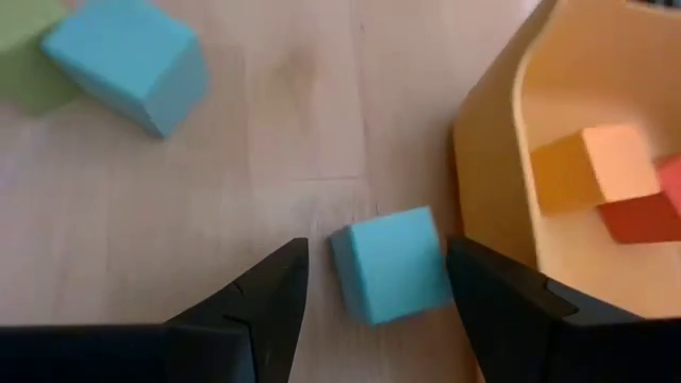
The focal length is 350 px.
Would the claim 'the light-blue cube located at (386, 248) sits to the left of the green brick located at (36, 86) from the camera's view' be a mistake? yes
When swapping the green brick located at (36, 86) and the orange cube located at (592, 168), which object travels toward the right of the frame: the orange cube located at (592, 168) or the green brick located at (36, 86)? the green brick
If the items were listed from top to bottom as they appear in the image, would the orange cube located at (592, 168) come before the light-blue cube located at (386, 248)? yes
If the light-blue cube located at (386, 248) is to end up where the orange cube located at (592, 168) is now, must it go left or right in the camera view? right
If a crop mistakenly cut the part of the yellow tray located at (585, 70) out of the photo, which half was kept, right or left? left
